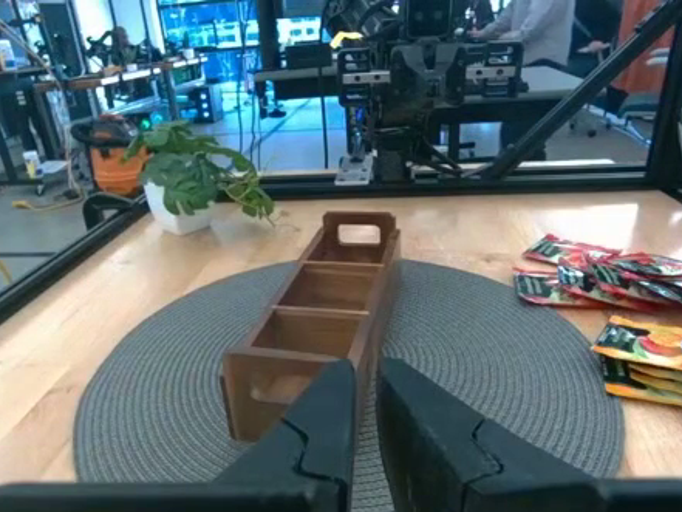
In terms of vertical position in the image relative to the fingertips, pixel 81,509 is further down.
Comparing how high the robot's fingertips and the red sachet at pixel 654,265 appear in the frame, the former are lower.
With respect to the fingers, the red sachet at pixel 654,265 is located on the right.
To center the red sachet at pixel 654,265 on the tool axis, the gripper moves 283 mm right and 75 mm down.
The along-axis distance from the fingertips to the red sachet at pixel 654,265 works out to 313 mm.
